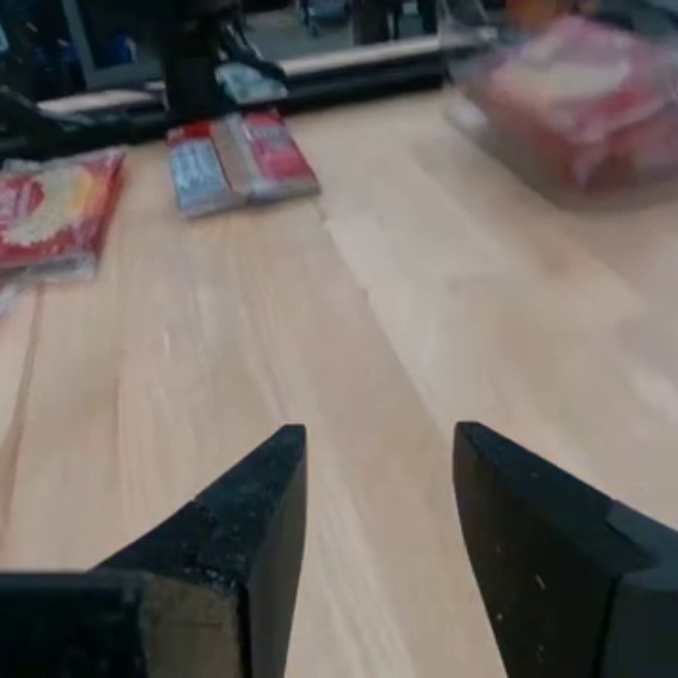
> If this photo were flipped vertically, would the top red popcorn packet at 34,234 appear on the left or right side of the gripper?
left
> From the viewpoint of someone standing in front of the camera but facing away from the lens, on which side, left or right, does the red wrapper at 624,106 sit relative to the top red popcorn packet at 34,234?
right
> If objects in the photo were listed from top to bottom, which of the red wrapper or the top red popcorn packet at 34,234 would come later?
the top red popcorn packet
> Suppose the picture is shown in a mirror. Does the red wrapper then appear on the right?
no
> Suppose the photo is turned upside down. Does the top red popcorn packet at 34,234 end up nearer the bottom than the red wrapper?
no
